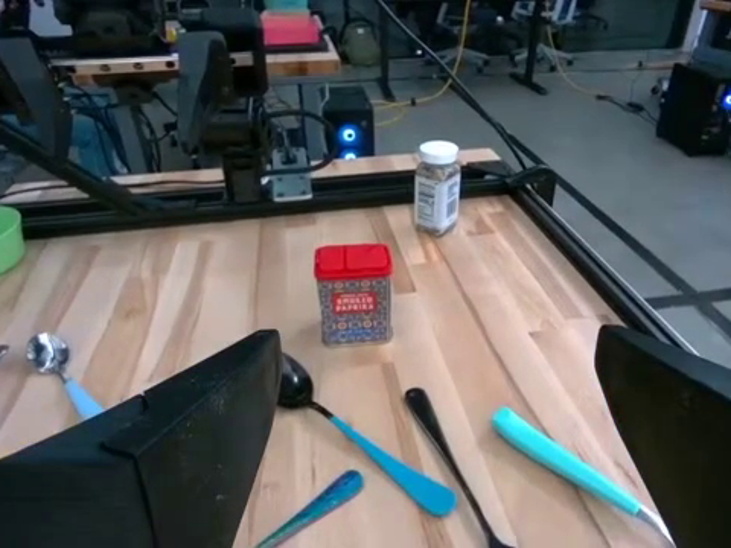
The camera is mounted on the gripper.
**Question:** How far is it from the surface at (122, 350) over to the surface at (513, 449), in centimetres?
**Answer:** 35.0 centimetres

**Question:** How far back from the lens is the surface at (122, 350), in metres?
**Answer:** 0.465 metres

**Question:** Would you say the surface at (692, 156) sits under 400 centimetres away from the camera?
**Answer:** Yes

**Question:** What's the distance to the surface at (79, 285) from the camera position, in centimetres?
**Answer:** 55.6 centimetres

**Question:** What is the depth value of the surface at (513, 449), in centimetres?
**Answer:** 35.3 centimetres

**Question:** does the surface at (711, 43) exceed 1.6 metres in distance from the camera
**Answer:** Yes

